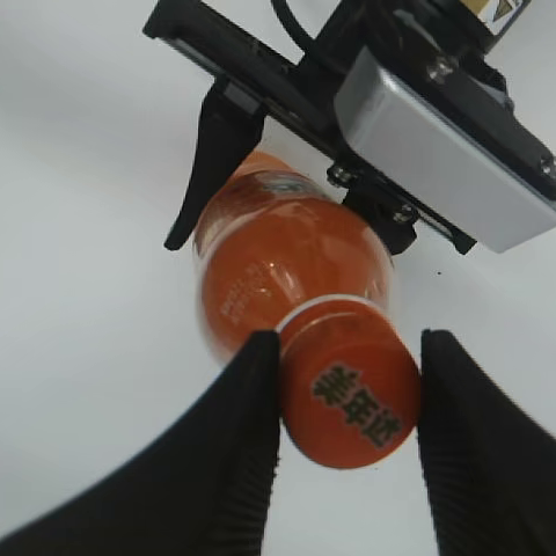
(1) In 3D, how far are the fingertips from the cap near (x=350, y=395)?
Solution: ~0.011 m
